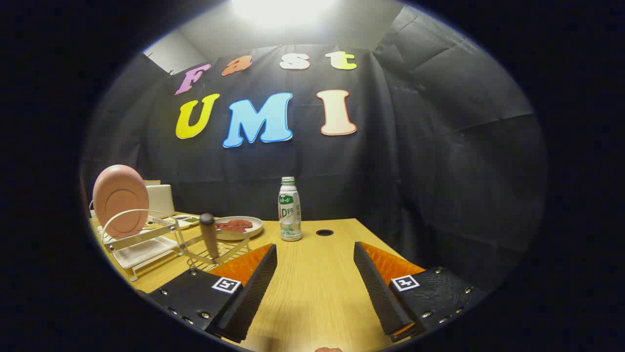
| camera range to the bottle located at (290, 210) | 39.2 cm |
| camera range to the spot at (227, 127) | 65.2 cm |
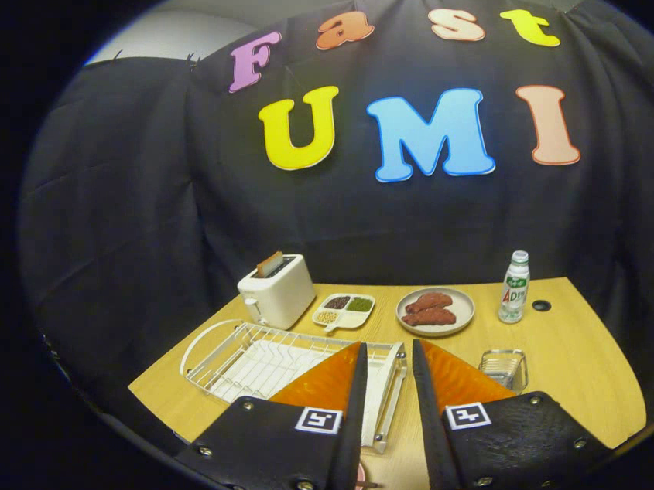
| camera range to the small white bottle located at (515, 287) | 42.0 cm |
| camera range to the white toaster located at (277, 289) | 64.1 cm |
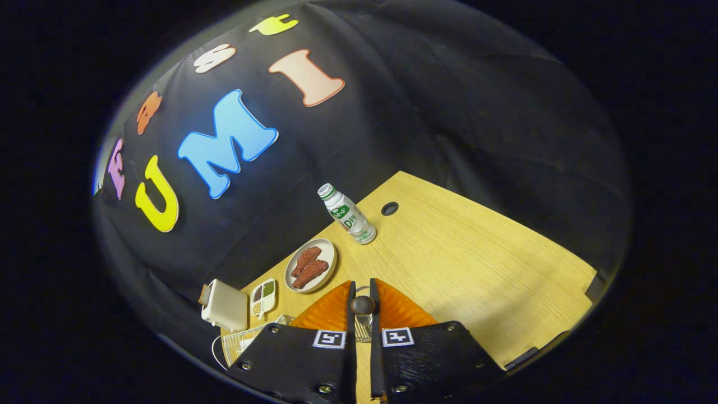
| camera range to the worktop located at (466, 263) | 27.3 cm |
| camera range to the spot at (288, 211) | 62.7 cm |
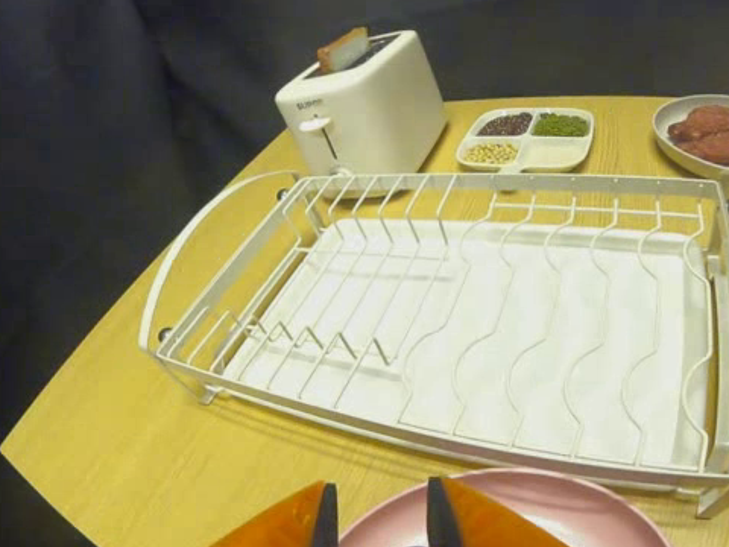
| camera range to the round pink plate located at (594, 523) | 21.8 cm |
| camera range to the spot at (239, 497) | 31.0 cm |
